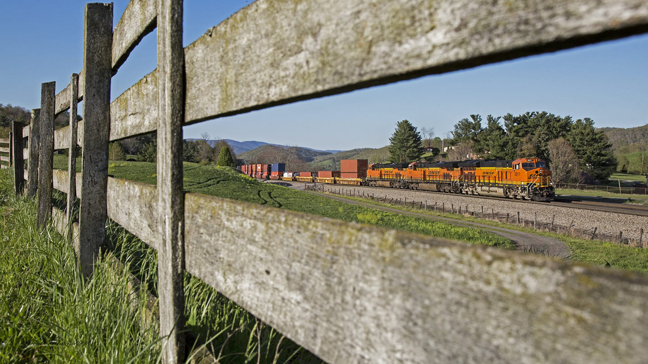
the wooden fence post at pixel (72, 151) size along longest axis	1.30 m
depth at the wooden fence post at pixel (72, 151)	3.56 m
